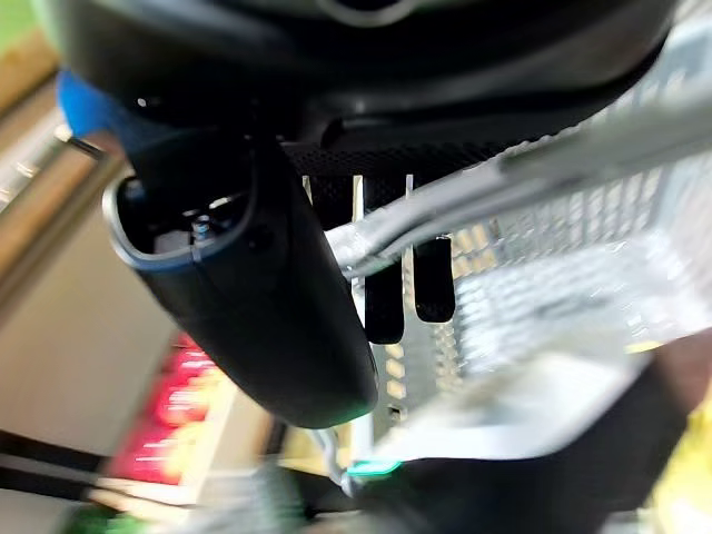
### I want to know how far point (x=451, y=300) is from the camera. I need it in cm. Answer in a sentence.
The camera sees point (x=451, y=300) at a depth of 13.8 cm.

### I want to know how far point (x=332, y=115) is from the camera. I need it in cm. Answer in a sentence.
The camera sees point (x=332, y=115) at a depth of 5.1 cm.

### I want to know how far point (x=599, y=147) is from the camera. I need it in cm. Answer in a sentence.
The camera sees point (x=599, y=147) at a depth of 7.8 cm.

